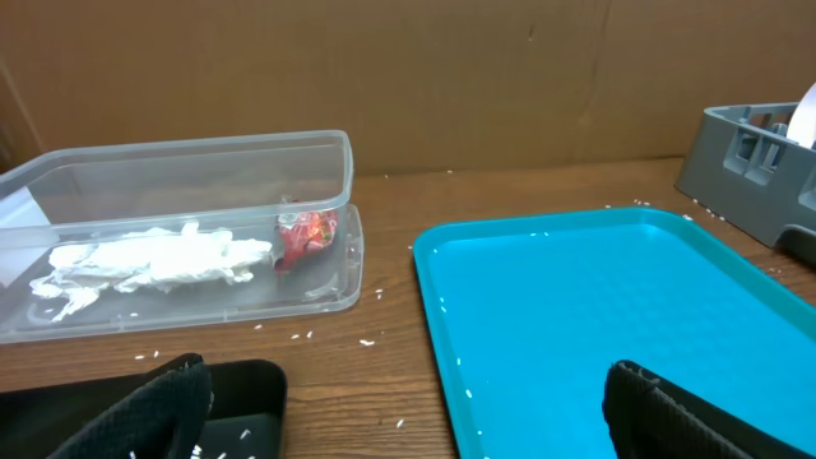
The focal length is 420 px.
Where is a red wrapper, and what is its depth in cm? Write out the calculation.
Location: (307, 228)
Edges: (281, 240), (333, 240)
Size in the image = 333 - 281 = 52 px
Real size: about 4.1 cm
Distance from the camera = focal length * real size / size in the image = 420 * 4.1 / 52 = 33.1 cm
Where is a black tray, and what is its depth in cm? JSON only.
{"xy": [250, 386], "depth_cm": 26.1}
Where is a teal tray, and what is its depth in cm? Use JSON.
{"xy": [565, 293], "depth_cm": 37.1}
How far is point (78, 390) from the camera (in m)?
0.248
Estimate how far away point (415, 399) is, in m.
0.282
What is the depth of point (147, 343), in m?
0.333
